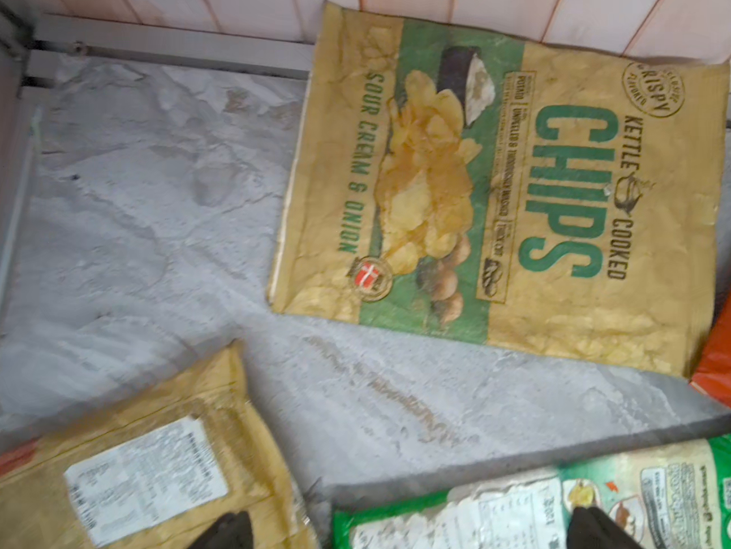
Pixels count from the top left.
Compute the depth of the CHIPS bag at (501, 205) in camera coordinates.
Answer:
The camera sees the CHIPS bag at (501, 205) at a depth of 26.8 cm.
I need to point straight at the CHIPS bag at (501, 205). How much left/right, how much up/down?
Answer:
Before approaching the CHIPS bag at (501, 205), the arm must first move 6.4 cm right and 2.6 cm up.
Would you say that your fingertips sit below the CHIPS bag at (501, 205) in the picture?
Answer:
Yes.
